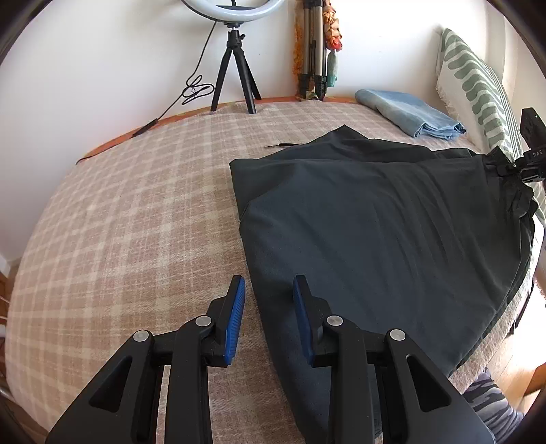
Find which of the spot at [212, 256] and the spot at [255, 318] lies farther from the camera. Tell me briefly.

Probably the spot at [212, 256].

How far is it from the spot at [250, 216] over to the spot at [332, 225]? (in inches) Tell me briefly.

About 2.5 inches.

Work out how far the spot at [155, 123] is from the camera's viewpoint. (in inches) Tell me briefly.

It's about 15.2 inches away.

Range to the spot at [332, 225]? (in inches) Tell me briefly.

6.2 inches, roughly.

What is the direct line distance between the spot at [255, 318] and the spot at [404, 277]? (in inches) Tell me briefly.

roughly 4.5 inches

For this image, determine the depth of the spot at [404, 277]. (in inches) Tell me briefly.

It's 5.2 inches away.

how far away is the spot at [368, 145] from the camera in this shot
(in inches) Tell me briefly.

Close to 9.3 inches.

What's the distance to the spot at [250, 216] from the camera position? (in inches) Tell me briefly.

Close to 6.1 inches.

